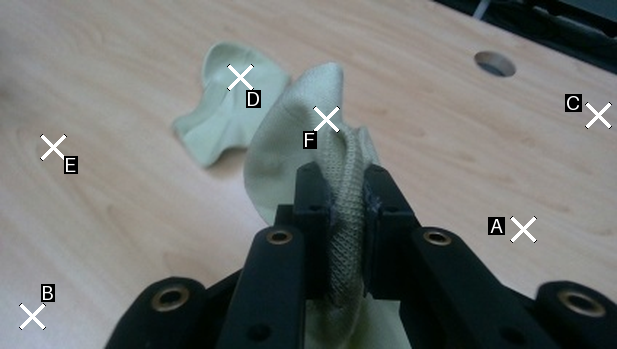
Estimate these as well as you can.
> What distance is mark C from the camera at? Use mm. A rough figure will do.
~347 mm.
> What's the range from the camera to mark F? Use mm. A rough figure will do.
~101 mm.
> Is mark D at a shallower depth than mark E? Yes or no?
No.
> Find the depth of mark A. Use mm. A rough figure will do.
~253 mm.
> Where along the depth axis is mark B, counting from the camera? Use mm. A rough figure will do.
~187 mm.
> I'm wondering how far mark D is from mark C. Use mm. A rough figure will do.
~390 mm.
